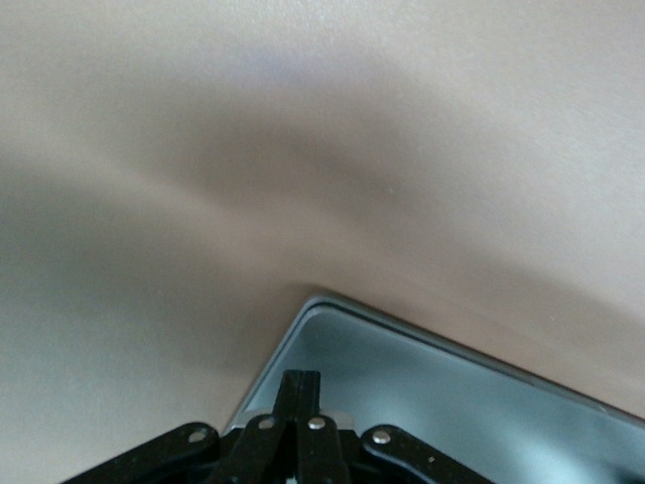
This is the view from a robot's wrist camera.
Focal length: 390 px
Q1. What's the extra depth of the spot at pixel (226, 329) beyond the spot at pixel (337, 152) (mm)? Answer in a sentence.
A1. Compared with the spot at pixel (337, 152), the spot at pixel (226, 329) is farther from the lens by 34 mm.

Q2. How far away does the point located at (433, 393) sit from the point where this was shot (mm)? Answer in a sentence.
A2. The point located at (433, 393) appears at a camera distance of 199 mm.

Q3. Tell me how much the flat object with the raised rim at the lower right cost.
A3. Can't tell from the photo

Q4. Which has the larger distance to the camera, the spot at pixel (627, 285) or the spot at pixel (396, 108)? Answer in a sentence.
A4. As for the spot at pixel (627, 285) and the spot at pixel (396, 108), the farther away is the spot at pixel (627, 285).

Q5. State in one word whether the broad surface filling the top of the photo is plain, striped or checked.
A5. Plain

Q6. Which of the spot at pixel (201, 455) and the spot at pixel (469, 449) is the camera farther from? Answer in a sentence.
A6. Of the two, the spot at pixel (201, 455) and the spot at pixel (469, 449), the farther is the spot at pixel (469, 449).

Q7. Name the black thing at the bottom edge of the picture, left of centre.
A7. A robot gripper

